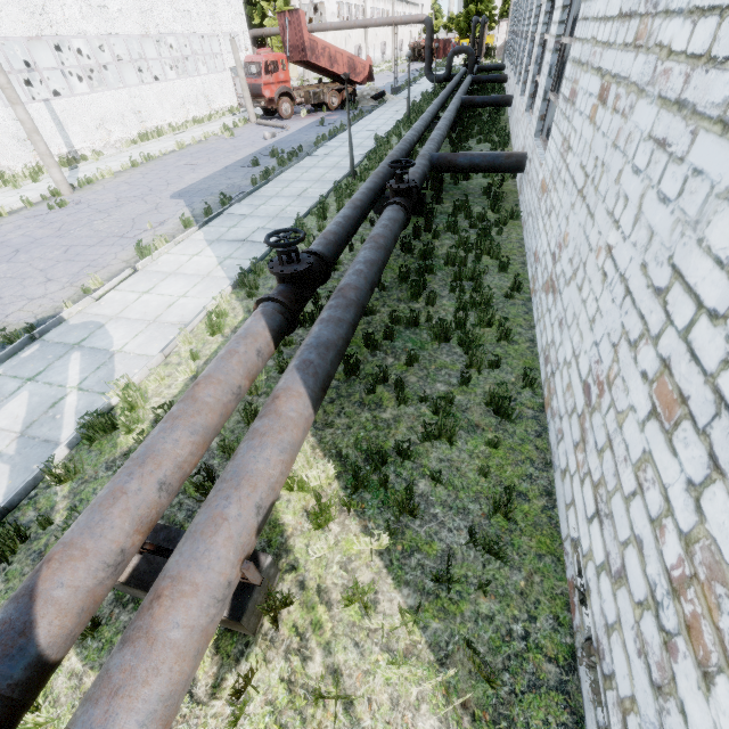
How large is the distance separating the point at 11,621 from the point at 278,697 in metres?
2.12

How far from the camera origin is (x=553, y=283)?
19.3ft

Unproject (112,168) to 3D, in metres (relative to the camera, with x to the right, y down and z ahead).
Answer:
(-12.86, -10.01, 18.58)

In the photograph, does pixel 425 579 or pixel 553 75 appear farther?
pixel 553 75

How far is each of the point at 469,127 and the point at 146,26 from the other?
22.2 m

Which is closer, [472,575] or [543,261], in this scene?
[472,575]

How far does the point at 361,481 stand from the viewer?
4438 millimetres

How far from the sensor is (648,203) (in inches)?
119

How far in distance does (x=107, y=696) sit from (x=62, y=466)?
3.51m

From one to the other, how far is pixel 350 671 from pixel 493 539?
1.91 metres

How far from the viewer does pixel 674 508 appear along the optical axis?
2188mm

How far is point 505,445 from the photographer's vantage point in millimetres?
4895

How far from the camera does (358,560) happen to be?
3928mm

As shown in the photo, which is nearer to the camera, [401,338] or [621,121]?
[621,121]

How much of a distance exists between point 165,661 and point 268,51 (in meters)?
32.8

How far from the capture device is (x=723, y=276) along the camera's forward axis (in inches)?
80.3

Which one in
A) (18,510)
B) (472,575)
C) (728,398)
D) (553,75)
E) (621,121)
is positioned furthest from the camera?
(553,75)

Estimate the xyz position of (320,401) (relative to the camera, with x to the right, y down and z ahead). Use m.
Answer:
(-0.52, 0.44, 4.35)

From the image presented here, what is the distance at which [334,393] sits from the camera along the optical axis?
5.81 meters

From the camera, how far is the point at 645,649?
7.50 ft

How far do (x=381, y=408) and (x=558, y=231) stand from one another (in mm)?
4097

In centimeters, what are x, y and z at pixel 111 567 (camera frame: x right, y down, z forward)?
(-209, 167, 300)

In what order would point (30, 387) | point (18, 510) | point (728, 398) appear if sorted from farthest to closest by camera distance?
point (30, 387) > point (18, 510) > point (728, 398)
